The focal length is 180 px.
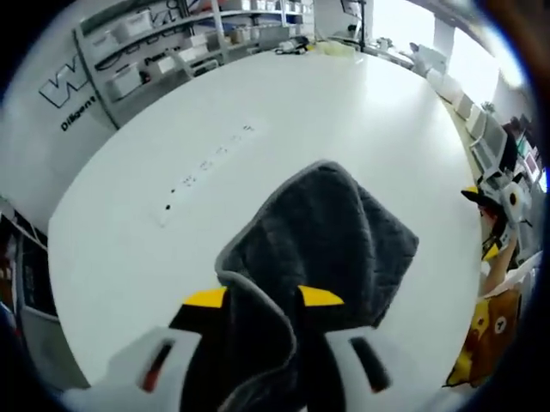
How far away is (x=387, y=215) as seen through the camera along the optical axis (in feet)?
0.636

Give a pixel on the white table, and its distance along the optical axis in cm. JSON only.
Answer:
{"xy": [284, 112], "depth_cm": 39.6}

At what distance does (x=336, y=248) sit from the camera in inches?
6.67

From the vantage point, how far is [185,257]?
0.225 m

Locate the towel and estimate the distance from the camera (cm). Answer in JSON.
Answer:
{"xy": [332, 245], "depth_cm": 17.1}

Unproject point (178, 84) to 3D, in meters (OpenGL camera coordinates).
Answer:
(-1.105, 1.446, -1.578)

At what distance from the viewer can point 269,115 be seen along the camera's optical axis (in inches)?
15.34

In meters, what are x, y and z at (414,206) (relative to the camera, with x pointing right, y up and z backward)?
(0.246, -0.001, -0.237)

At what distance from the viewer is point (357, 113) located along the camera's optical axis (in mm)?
385

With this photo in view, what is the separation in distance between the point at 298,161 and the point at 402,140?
284mm

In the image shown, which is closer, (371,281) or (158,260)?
(371,281)

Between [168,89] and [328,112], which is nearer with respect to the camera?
[328,112]

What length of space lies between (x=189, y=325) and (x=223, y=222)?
0.630 feet

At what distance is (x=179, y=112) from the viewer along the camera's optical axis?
0.469m

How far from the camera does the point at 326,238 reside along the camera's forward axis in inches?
6.87

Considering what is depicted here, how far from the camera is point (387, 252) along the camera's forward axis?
17.0 centimetres

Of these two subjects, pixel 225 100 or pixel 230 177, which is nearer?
pixel 230 177

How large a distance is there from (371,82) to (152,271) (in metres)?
0.923

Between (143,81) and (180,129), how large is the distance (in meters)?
1.719
